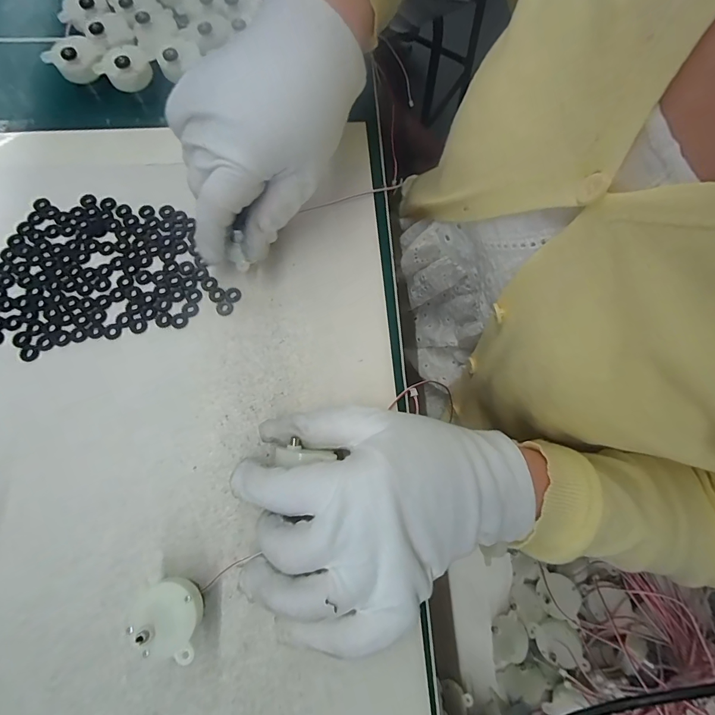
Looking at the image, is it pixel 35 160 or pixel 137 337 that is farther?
pixel 35 160

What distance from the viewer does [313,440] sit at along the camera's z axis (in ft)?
0.703

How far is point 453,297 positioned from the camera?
0.323 meters

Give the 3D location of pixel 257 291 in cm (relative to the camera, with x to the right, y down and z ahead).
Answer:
(-6.8, -4.5, 26.5)

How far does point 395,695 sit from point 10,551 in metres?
0.219

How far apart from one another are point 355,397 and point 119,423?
142 millimetres

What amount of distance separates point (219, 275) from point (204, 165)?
0.240 ft

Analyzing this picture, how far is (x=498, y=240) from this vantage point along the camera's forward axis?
0.737 ft

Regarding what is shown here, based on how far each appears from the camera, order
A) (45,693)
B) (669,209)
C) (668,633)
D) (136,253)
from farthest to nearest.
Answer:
(668,633), (136,253), (45,693), (669,209)

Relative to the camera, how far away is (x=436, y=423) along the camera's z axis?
22.2cm

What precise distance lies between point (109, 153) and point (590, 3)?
0.314 m

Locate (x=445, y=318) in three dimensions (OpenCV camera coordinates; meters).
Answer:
(0.078, -0.034, 0.345)

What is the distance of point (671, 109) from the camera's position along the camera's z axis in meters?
0.149

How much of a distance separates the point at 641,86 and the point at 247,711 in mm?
332

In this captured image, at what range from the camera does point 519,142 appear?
197 mm

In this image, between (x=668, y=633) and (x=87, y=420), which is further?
(x=668, y=633)

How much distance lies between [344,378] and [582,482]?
148 mm

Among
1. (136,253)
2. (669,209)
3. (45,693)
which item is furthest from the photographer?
(136,253)

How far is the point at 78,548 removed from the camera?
0.706ft

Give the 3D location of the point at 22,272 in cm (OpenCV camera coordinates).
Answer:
(-22.3, -5.7, 26.0)

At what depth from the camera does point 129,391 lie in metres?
0.241

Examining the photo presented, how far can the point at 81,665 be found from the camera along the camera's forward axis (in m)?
0.200

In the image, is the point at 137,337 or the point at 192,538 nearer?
the point at 192,538
